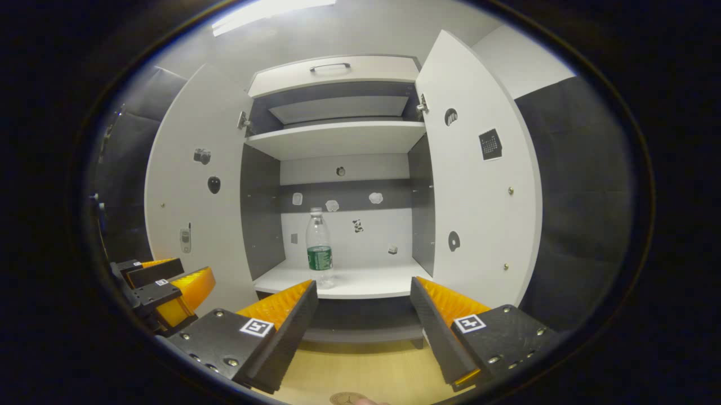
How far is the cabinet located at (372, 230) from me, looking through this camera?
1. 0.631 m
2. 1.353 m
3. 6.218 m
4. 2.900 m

1

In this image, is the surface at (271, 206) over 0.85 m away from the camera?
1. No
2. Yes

1

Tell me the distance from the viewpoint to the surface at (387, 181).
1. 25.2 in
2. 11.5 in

1

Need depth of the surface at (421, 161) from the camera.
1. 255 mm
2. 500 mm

2

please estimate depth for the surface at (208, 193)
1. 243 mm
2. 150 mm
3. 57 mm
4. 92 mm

1

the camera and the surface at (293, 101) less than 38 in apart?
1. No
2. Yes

2

